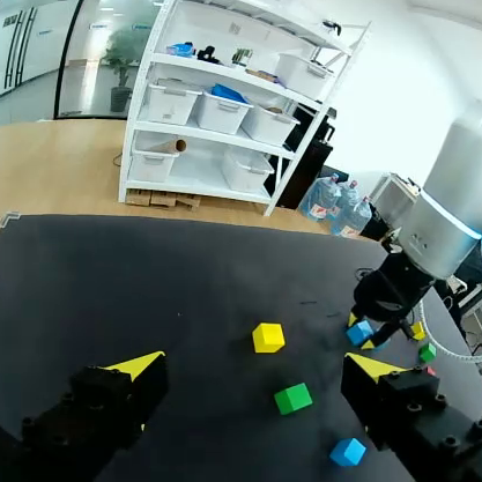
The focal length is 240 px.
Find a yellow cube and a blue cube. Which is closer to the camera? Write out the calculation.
Yellow cube: pixel (267, 334), depth ≈ 30.0 cm
Blue cube: pixel (347, 453), depth ≈ 22.1 cm
Comparison: 22.1 < 30.0
Closer to the camera: blue cube
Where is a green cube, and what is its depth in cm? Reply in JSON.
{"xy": [295, 398], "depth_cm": 25.4}
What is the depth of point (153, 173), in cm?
137.4
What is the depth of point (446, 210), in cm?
20.3
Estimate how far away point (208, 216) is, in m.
1.655
